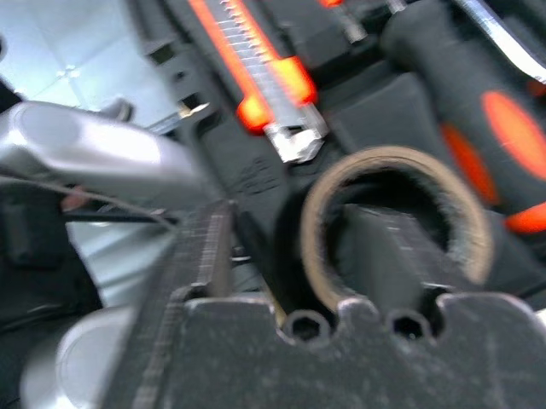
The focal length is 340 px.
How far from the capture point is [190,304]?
59 mm

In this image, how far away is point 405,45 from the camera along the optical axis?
130mm

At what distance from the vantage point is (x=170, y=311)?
0.207ft

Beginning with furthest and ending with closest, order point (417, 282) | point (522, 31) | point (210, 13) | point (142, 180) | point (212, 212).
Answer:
point (142, 180) > point (210, 13) > point (522, 31) > point (212, 212) > point (417, 282)

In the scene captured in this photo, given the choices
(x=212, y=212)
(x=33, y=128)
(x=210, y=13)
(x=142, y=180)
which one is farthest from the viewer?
(x=142, y=180)

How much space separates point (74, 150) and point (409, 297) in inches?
13.81

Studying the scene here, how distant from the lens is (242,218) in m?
0.123

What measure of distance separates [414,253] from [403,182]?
0.151ft

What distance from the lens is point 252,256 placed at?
0.122 meters

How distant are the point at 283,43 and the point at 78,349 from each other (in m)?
0.259

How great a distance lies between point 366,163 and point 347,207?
0.020m

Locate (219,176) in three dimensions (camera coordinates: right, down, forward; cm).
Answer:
(-1.9, -1.0, 12.8)

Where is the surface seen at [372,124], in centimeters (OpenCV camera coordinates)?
(3.8, -2.9, 12.5)

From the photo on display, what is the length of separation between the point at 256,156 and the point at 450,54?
0.262ft

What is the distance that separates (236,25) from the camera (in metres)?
0.146

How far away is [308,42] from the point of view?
0.136m

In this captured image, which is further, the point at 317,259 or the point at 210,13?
the point at 210,13

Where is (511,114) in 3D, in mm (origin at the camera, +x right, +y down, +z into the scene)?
(81, -30, 112)

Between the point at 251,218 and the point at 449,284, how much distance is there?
0.071m

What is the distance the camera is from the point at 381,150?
0.100 m

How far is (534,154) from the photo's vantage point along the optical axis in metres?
0.107

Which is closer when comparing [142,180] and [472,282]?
[472,282]
